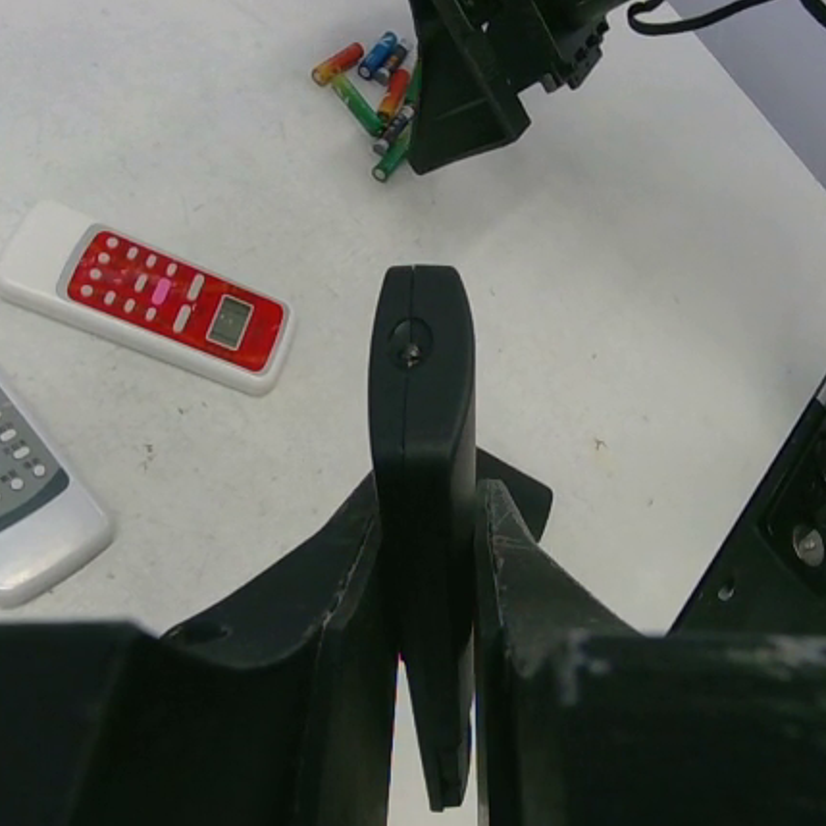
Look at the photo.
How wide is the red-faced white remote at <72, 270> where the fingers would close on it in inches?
2.0 in
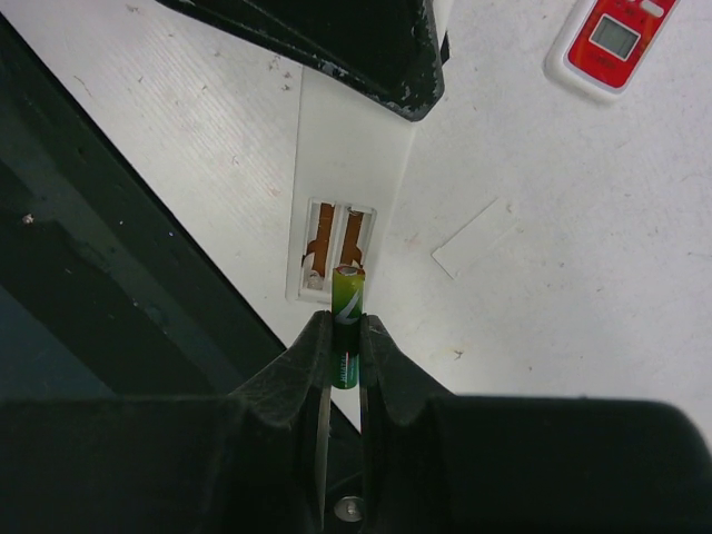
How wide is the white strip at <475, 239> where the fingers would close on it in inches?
1.0 in
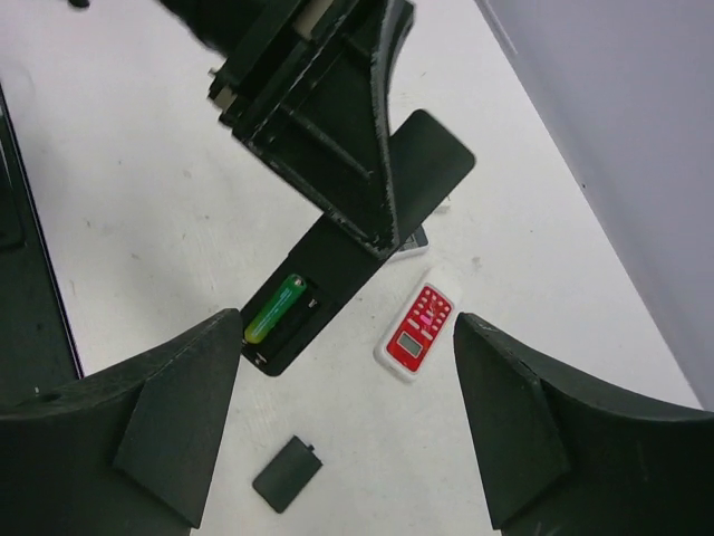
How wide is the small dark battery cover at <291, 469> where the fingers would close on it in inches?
1.5 in
